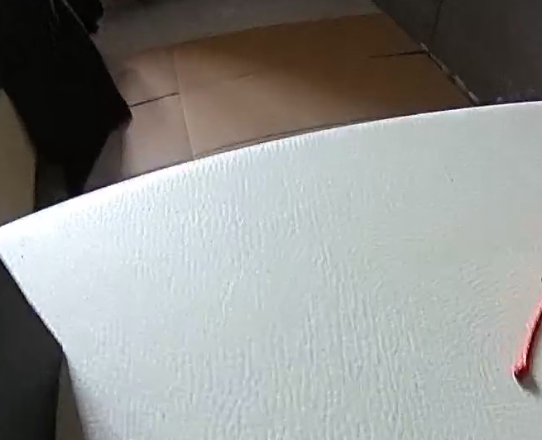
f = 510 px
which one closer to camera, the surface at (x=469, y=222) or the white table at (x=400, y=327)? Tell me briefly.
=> The white table at (x=400, y=327) is closer.
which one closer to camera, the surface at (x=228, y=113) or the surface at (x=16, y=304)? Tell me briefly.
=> The surface at (x=16, y=304) is closer.
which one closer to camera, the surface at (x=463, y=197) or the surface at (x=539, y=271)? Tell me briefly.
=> The surface at (x=539, y=271) is closer.
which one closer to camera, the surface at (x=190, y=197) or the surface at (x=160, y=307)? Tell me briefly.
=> The surface at (x=160, y=307) is closer.
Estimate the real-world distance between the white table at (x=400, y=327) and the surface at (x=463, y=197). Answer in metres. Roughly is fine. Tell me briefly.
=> It's about 0.06 m.
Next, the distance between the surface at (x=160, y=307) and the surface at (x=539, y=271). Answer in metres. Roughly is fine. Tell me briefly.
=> Straight line: 0.13 m.
